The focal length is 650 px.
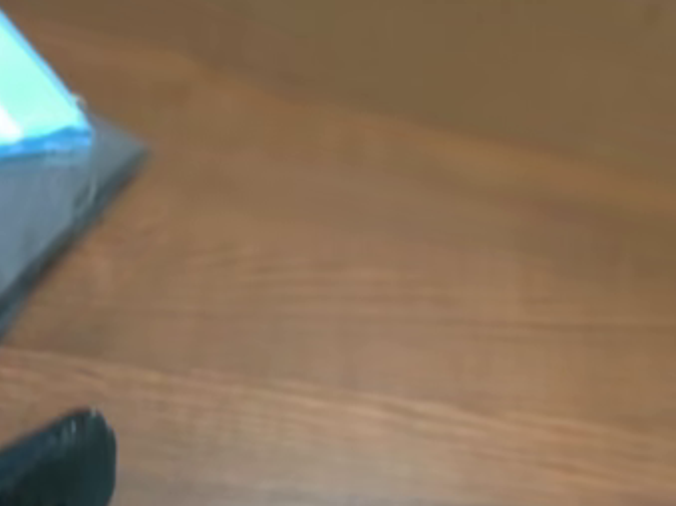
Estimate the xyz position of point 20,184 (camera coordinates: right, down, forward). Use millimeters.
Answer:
(-187, -42, 412)

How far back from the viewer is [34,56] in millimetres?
454

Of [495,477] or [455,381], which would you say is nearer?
[495,477]

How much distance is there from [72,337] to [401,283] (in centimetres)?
24.0

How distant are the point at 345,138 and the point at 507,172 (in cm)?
18.4

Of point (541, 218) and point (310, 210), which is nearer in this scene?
point (310, 210)

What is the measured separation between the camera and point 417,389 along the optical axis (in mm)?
462

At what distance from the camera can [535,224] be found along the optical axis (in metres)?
0.64

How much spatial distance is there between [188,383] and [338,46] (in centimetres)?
38.9

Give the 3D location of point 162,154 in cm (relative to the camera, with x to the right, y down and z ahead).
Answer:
(-14.4, -8.4, 56.3)

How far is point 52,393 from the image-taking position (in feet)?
1.30

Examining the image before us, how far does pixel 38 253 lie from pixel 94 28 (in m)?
0.34

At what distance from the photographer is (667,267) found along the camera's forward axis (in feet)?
2.13

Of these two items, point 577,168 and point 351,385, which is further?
point 577,168

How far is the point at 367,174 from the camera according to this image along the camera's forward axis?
2.035 ft

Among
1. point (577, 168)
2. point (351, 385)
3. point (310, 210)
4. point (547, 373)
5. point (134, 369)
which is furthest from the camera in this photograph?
point (577, 168)

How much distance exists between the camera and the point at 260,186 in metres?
0.57

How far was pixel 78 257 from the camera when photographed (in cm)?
46.7

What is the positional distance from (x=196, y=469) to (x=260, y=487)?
0.123 feet

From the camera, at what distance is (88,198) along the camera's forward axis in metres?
0.44

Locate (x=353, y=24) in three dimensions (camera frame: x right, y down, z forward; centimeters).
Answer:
(1.7, -22.9, 64.1)

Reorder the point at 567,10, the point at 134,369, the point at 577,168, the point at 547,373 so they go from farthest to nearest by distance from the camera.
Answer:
the point at 577,168 > the point at 567,10 > the point at 547,373 > the point at 134,369

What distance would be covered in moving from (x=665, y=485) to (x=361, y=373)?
24.0cm
